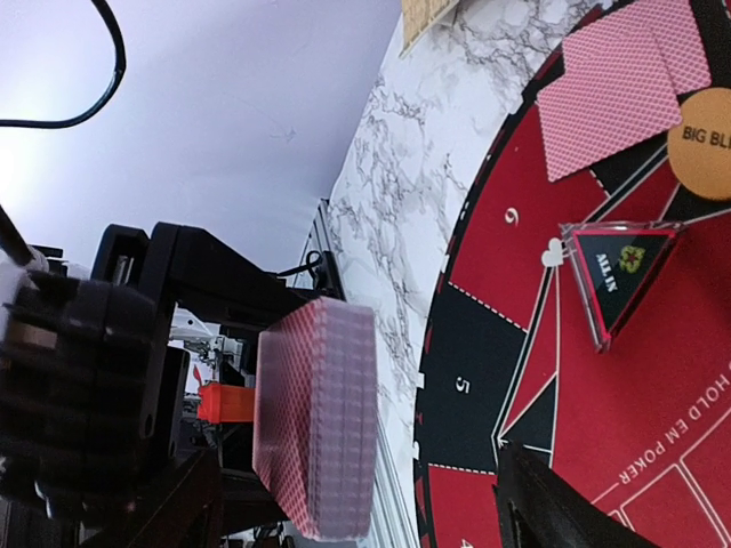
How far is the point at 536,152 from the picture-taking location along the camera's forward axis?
0.213m

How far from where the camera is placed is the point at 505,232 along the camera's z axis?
0.235 meters

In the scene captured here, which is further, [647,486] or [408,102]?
[408,102]

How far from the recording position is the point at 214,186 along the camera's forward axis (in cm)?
59.6

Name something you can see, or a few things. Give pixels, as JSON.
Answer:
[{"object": "orange disc", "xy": [704, 143]}]

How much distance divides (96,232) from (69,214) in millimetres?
62

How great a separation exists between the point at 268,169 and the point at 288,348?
528 mm

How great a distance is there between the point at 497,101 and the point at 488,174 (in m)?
0.056

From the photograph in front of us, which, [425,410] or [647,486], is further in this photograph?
[425,410]

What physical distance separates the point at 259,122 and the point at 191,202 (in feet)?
0.590

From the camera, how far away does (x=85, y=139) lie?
0.476 metres

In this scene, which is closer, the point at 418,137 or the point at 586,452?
the point at 586,452

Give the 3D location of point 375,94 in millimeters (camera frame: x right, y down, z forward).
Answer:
(25, -232, 483)

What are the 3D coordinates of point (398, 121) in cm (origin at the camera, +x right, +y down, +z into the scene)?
(4.6, -16.3, 40.9)

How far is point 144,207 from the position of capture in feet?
1.927

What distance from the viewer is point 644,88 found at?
140 millimetres

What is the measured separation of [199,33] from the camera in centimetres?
42.5

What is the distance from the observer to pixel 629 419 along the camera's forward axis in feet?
0.448
